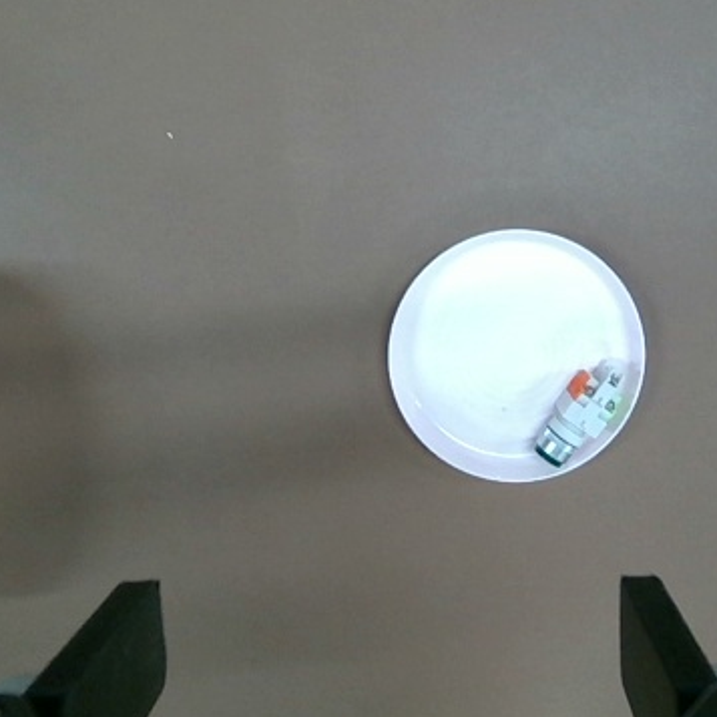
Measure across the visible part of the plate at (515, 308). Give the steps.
Real size: about 18.5 cm
Edges: (388, 355), (643, 355)
Size in pixels = 643 - 388 = 255 px
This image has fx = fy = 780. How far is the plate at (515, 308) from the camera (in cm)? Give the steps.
Depth = focal length * real size / size in pixels = 780 * 18.5 / 255 = 56.6 cm
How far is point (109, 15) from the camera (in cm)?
55.4
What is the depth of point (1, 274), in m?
0.58
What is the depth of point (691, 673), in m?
0.11
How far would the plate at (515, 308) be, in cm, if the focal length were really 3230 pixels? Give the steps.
Depth = focal length * real size / size in pixels = 3230 * 18.5 / 255 = 234.3 cm
